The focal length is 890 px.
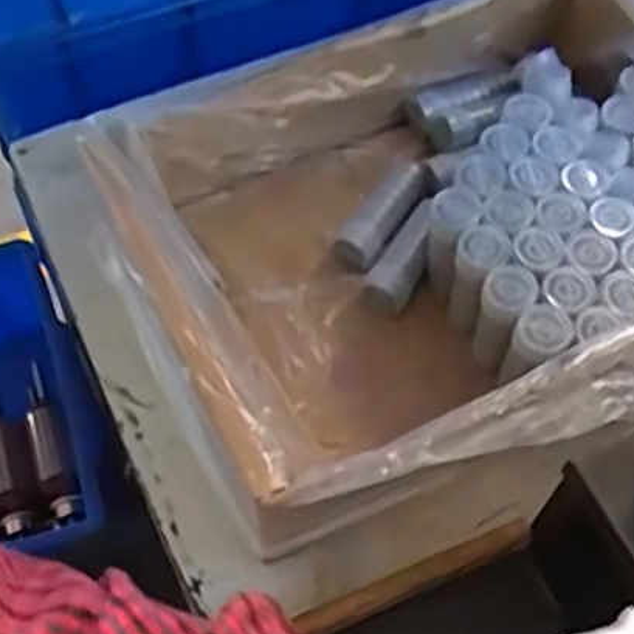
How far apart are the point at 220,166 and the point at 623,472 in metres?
0.324

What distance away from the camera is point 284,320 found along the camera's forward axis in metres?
0.572

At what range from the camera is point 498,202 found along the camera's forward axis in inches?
20.51

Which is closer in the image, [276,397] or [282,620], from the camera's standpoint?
[282,620]

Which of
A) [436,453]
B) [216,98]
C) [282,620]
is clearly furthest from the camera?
[216,98]

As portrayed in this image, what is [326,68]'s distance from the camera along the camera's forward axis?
0.560m

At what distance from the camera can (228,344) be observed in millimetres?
478

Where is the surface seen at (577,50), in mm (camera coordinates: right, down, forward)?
(178, -181, 618)

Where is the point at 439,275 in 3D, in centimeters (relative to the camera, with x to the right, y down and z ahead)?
(7.5, -2.6, 55.1)

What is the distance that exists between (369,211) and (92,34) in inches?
9.48

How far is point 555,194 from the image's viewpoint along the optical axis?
1.699ft

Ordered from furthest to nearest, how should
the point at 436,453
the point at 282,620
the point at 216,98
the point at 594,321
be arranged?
1. the point at 216,98
2. the point at 594,321
3. the point at 436,453
4. the point at 282,620

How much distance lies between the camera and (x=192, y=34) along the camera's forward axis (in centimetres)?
68.9

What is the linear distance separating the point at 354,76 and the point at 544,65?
0.408ft

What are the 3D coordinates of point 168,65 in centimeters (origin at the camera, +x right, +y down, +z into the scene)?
(-11.5, -19.4, 70.2)

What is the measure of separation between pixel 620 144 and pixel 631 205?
0.047m

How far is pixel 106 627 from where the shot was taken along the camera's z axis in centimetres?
26.9

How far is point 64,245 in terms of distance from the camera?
0.622 m

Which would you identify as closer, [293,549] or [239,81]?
[293,549]

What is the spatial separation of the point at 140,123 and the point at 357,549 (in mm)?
276

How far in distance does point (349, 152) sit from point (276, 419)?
228mm

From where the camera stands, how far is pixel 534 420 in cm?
43.3

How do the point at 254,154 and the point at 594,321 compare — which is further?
the point at 254,154
